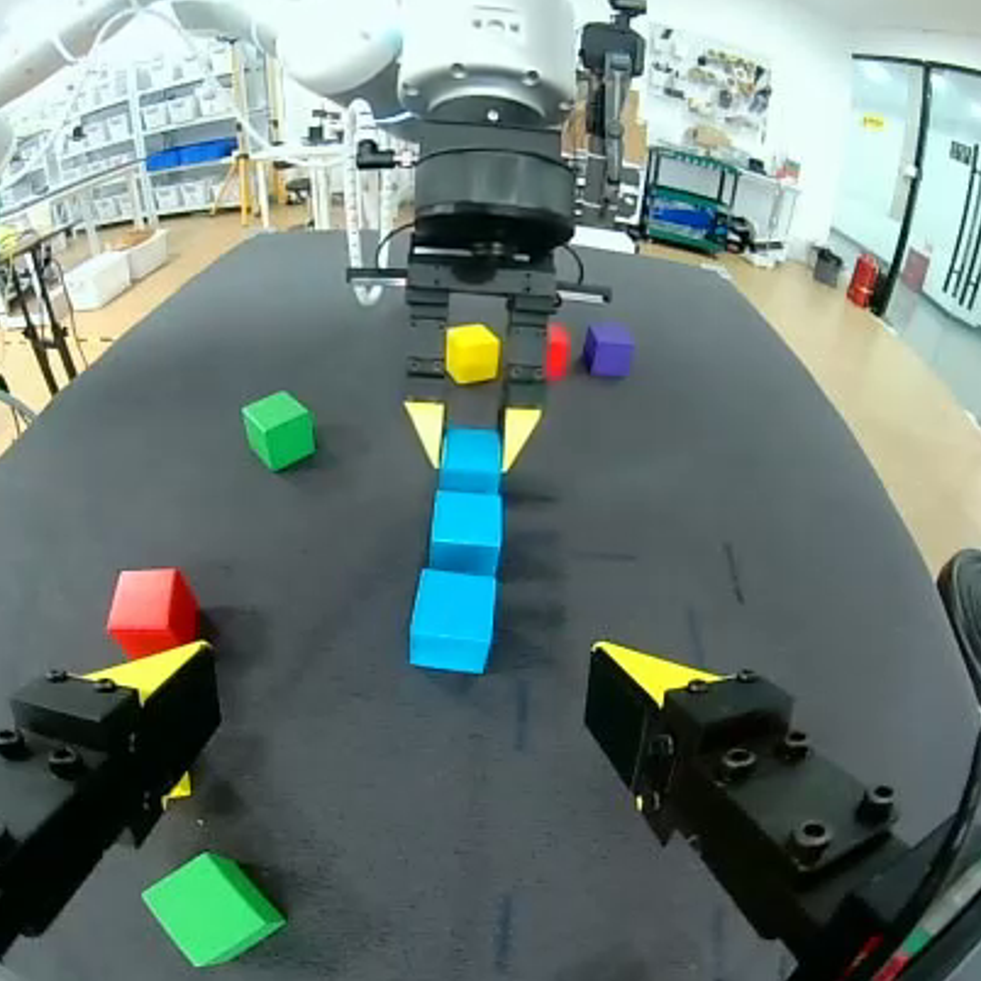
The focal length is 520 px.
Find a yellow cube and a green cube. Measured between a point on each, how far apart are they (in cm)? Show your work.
Yellow cube: pixel (472, 352), depth ≈ 35.2 cm
Green cube: pixel (276, 420), depth ≈ 27.9 cm
Gap across the image ≈ 12.7 cm
Depth gap = 35.2 - 27.9 = 7.3 cm
Straight-line distance = sqrt(gap across the image^2 + depth gap^2) = sqrt(12.7^2 + 7.3^2) = 14.6 cm
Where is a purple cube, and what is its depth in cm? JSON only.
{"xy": [608, 342], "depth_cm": 35.7}
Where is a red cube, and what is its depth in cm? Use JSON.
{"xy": [152, 621], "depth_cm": 17.7}
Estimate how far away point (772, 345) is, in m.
0.435
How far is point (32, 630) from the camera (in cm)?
19.7
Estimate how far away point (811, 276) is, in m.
3.244
